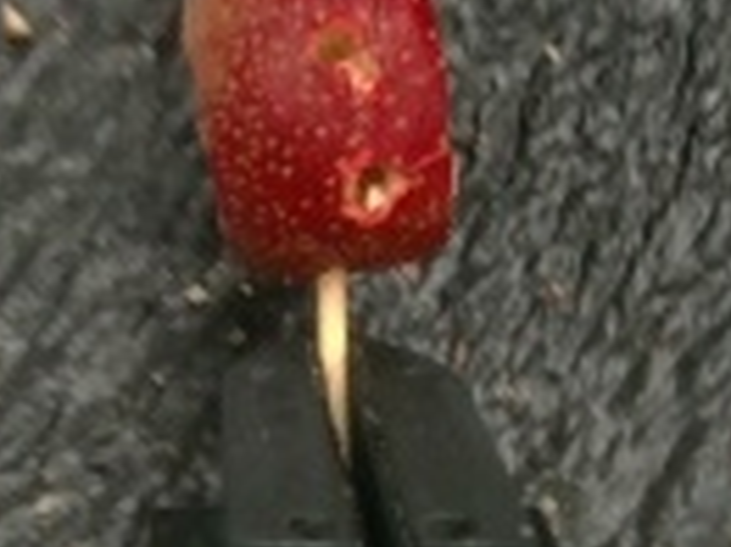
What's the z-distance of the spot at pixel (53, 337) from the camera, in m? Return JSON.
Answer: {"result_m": 0.137}
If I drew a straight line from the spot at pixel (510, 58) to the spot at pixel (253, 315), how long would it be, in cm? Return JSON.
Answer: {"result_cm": 5.1}
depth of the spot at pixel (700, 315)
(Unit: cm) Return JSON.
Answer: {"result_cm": 15.0}
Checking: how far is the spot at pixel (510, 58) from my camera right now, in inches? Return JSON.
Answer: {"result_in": 6.5}
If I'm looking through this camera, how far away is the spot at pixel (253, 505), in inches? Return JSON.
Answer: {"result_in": 3.2}
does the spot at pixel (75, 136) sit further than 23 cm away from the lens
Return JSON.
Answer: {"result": false}
